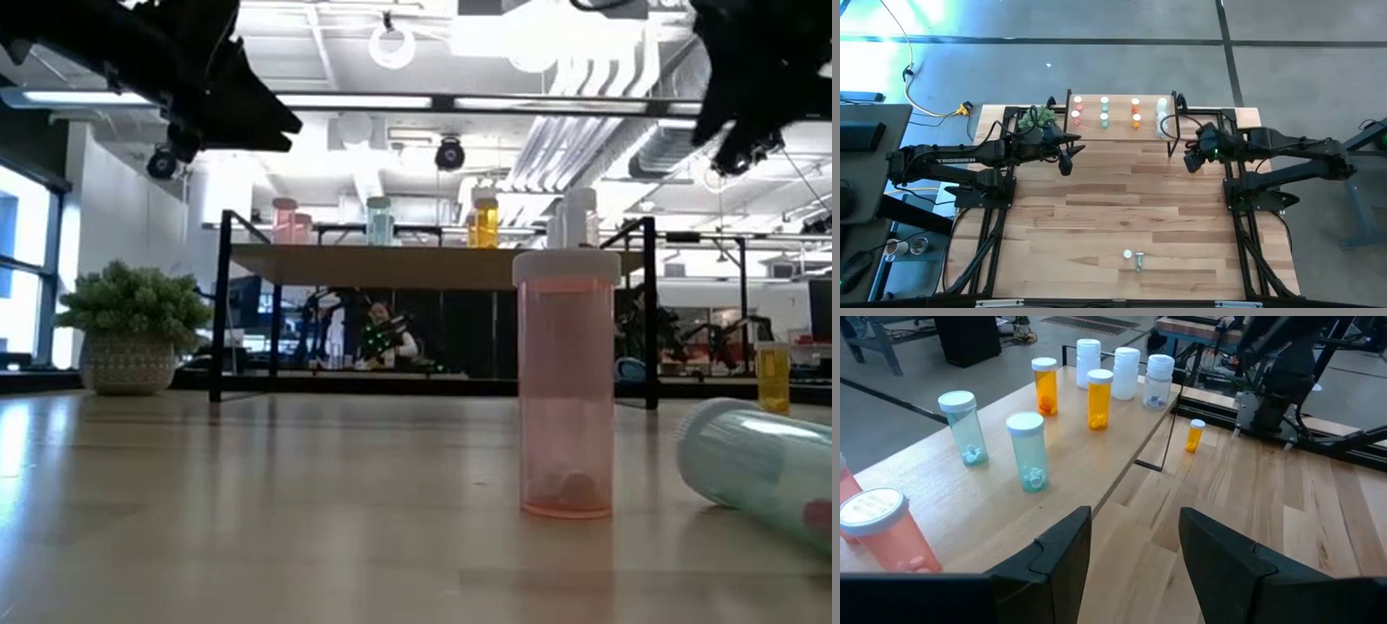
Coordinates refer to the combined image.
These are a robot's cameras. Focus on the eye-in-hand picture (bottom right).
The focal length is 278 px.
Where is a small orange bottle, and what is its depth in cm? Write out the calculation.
Location: (1195, 435)
Endpoints: (1188, 452), (1199, 420)
Size in the image = sqrt((1199 - 1188)**2 + (452 - 420)**2) = 34 px
Actual size ~ 6.7 cm
Distance = focal length * actual size / size in the image = 278 * 6.7 / 34 = 54.8 cm
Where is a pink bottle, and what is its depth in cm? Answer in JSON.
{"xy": [883, 529], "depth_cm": 12.6}
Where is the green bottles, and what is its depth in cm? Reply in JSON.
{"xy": [969, 433], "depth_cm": 23.4}
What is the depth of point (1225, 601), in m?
0.07
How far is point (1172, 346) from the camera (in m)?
1.65
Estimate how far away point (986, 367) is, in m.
3.01
